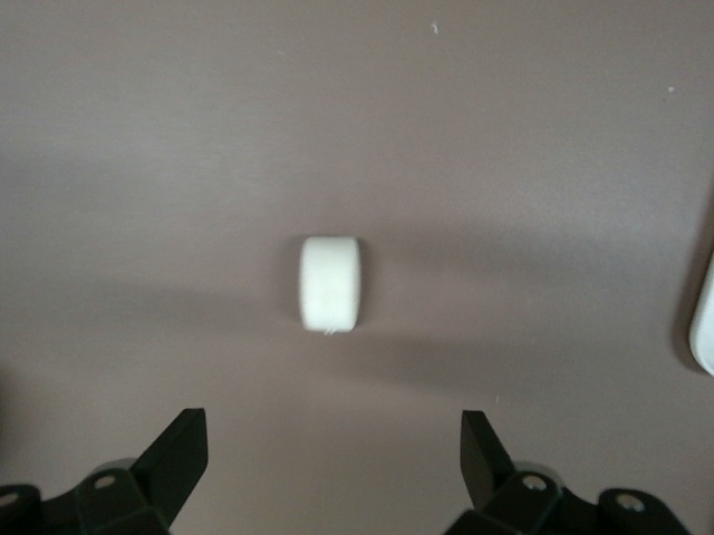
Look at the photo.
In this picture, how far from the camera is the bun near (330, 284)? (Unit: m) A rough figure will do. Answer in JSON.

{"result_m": 0.27}

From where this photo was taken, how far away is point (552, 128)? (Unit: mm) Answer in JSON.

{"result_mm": 292}

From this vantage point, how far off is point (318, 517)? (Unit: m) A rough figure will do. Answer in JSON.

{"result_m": 0.33}

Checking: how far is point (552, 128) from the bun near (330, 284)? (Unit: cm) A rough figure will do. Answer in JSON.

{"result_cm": 18}

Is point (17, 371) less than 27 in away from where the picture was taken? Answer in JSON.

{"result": true}

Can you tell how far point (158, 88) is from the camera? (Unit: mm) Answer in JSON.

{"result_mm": 282}

